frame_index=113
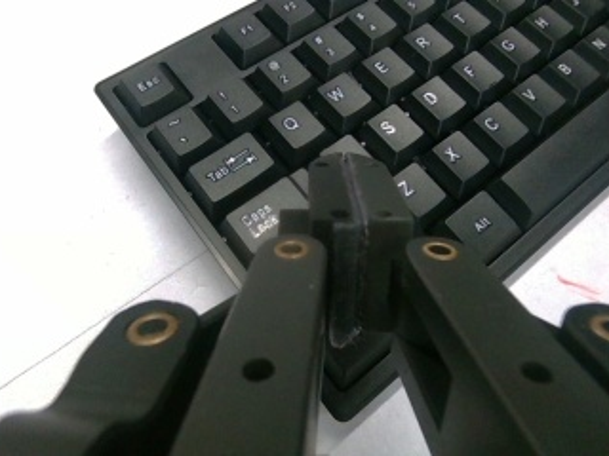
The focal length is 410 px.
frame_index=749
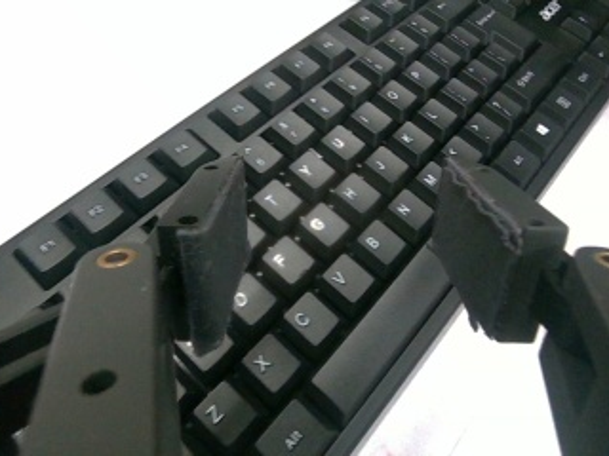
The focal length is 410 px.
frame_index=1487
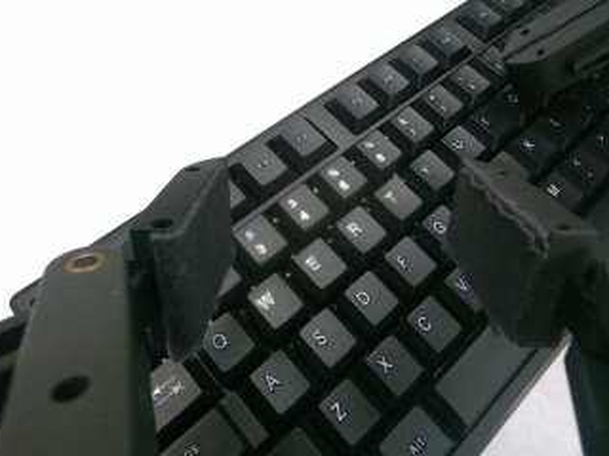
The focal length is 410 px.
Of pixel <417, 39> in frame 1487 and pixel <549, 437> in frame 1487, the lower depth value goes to pixel <549, 437> in frame 1487.
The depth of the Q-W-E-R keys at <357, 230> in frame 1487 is 14.0 centimeters.
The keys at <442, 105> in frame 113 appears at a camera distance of 13.0 centimeters.
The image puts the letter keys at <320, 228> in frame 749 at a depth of 14.8 centimeters.
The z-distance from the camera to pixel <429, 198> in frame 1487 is 15.0 centimeters.
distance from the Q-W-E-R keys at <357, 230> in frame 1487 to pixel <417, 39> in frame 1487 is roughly 10.4 centimeters
